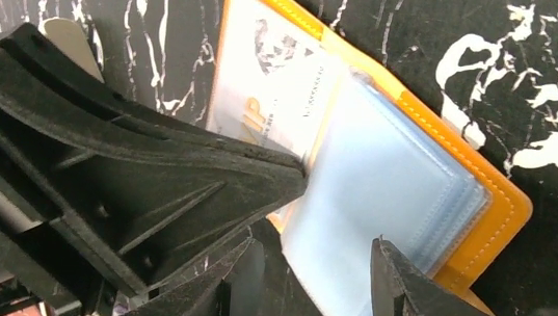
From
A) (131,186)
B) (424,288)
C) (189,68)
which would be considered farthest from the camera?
(189,68)

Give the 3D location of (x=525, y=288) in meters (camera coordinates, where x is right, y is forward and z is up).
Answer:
(0.080, 0.134, -0.042)

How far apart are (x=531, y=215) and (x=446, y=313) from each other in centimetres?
7.0

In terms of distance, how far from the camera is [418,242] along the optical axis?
148 millimetres

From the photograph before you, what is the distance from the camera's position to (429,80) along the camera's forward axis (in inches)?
5.83

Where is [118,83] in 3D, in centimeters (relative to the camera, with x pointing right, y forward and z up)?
(-11.4, 34.8, 5.3)

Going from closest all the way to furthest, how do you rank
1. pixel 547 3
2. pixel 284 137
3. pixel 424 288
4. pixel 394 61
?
pixel 424 288, pixel 547 3, pixel 394 61, pixel 284 137

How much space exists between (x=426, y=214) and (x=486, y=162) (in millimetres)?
25

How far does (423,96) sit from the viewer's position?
15.1cm

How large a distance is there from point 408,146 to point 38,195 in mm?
122

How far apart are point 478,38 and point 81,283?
16.3cm

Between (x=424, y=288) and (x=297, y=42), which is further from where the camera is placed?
(x=297, y=42)

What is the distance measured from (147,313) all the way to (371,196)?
9.7 cm

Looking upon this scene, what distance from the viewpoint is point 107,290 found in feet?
0.597

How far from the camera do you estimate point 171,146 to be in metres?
0.177

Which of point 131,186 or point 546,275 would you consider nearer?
point 546,275

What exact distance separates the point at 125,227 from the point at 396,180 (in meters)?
0.107

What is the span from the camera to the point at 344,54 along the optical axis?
0.552ft

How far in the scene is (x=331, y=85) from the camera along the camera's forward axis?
0.567 feet

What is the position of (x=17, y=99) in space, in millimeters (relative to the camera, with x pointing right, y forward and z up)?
(-78, 147, 17)

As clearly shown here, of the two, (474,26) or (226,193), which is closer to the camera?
(474,26)

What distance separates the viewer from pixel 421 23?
14.7 cm

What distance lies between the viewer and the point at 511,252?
13.6 centimetres
